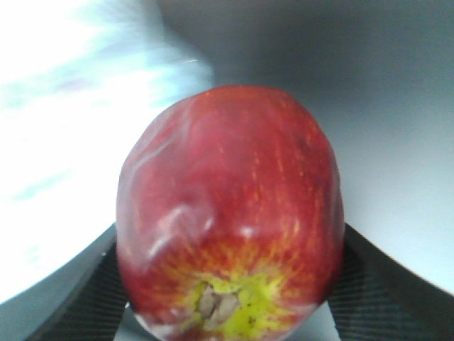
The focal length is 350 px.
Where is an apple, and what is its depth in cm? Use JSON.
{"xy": [230, 212], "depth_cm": 8.3}
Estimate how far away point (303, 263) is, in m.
0.087
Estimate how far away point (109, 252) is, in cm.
9.6
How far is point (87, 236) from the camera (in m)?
0.287
